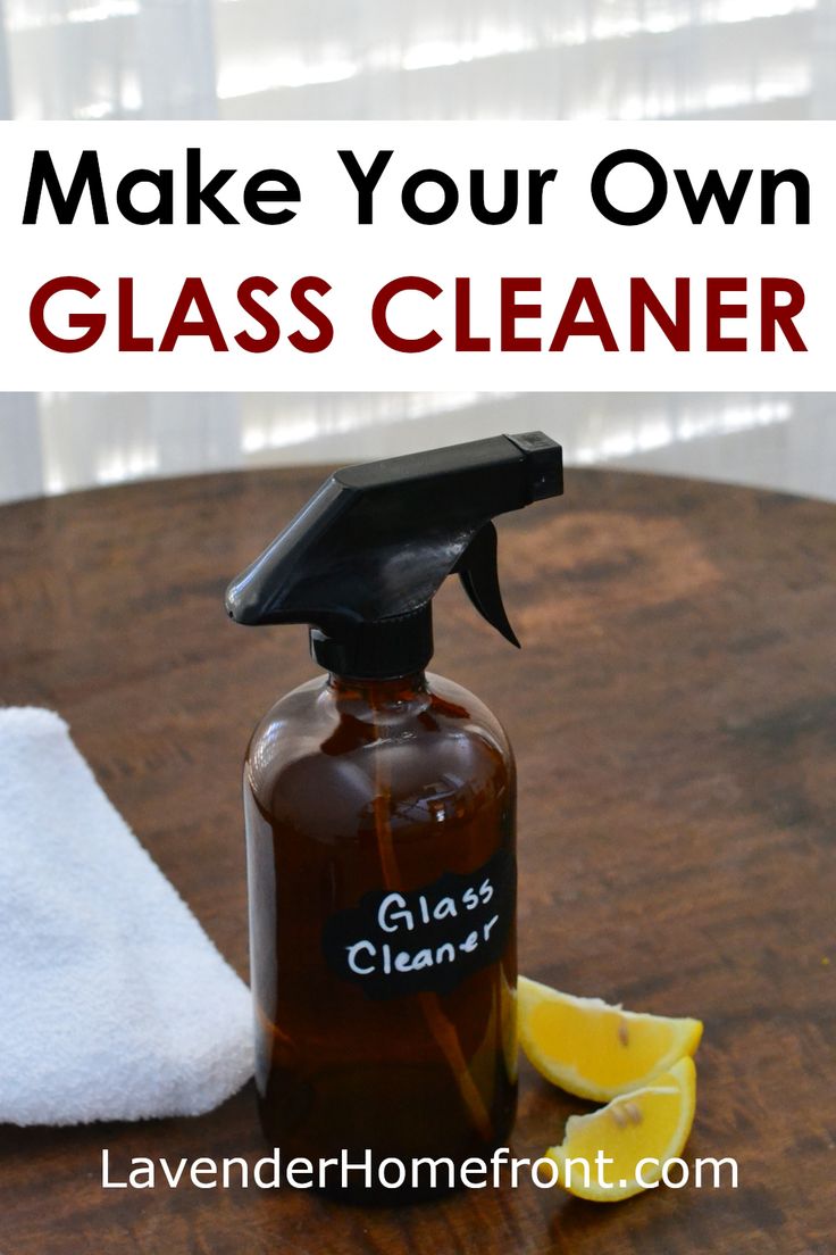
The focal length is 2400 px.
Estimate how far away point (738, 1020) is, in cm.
88.4
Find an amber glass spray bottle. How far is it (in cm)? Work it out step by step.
Location: (384, 822)
Endpoints: (390, 1193), (396, 458)
Size in the image = sqrt((396 - 390)**2 + (1193 - 458)**2) = 735 px
True size ~ 23.6 cm
Depth = focal length * true size / size in the image = 2400 * 23.6 / 735 = 77.1 cm
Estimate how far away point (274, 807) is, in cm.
76.7
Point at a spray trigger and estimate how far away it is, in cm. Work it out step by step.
Location: (485, 580)
Endpoints: (474, 535), (518, 648)
Size in the image = sqrt((518 - 474)**2 + (648 - 535)**2) = 121 px
True size ~ 3.9 cm
Depth = focal length * true size / size in the image = 2400 * 3.9 / 121 = 77.4 cm
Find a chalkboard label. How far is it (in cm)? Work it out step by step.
Location: (425, 932)
Endpoints: (329, 965), (516, 895)
Size in the image = sqrt((516 - 329)**2 + (965 - 895)**2) = 200 px
True size ~ 6.4 cm
Depth = focal length * true size / size in the image = 2400 * 6.4 / 200 = 76.8 cm
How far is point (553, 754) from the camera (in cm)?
106.6
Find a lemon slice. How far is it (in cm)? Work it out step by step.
Location: (598, 1041)
Endpoints: (519, 1027), (692, 1053)
Size in the image = sqrt((692 - 519)**2 + (1053 - 1027)**2) = 175 px
True size ~ 6.2 cm
Depth = focal length * true size / size in the image = 2400 * 6.2 / 175 = 85.0 cm
